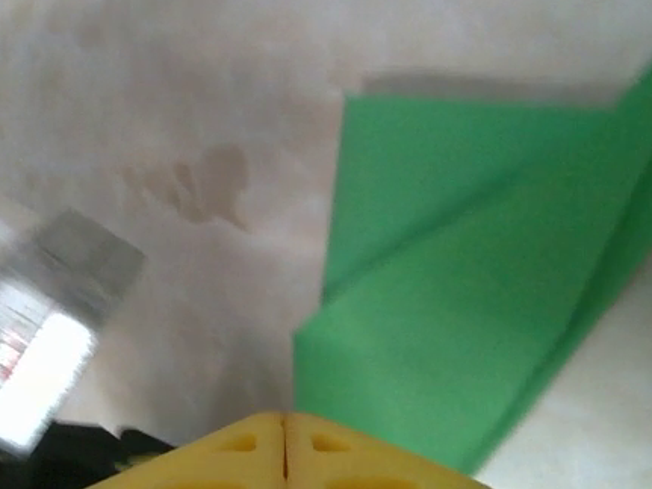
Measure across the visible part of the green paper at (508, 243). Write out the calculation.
Actual span: about 7.9 cm
Opposite edges: (344, 123), (601, 312)
Apparent span = sqrt((601 - 344)^2 + (312 - 123)^2) = 319 px
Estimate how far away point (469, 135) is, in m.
0.14
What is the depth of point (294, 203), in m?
0.18
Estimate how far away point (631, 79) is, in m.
0.11
